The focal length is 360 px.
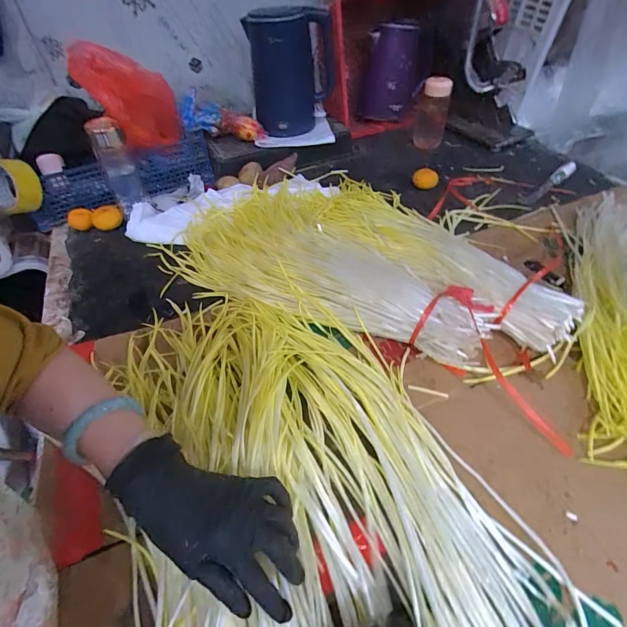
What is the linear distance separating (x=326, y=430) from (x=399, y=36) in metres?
1.01

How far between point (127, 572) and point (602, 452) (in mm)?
515

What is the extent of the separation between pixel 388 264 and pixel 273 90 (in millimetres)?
732

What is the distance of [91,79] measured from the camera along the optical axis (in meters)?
0.62

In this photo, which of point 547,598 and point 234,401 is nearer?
point 547,598

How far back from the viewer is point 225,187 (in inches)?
31.99

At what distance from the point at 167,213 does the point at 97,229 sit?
15.2 cm

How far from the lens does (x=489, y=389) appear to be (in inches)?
18.21

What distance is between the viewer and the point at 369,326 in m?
0.51

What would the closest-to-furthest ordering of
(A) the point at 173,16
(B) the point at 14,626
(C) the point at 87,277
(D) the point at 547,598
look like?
(B) the point at 14,626 < (D) the point at 547,598 < (C) the point at 87,277 < (A) the point at 173,16

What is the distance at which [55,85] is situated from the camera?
2.798 feet

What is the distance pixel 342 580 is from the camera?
34.0 centimetres

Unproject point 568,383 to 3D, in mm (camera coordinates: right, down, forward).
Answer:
(324, 89, 457)

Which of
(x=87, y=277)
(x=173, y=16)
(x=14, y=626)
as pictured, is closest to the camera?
(x=14, y=626)

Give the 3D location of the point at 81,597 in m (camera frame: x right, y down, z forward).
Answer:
(-0.219, 0.268, 0.339)

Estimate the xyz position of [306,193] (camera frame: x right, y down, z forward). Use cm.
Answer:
(-1.6, -26.8, 79.8)

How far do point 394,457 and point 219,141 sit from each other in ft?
2.71

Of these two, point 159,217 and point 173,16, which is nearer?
point 159,217

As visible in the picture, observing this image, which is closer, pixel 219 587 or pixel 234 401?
pixel 219 587

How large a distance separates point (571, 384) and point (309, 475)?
0.35m

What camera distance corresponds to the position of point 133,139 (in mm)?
760

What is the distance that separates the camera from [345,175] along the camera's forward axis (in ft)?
2.84

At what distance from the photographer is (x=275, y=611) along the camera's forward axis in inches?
11.40
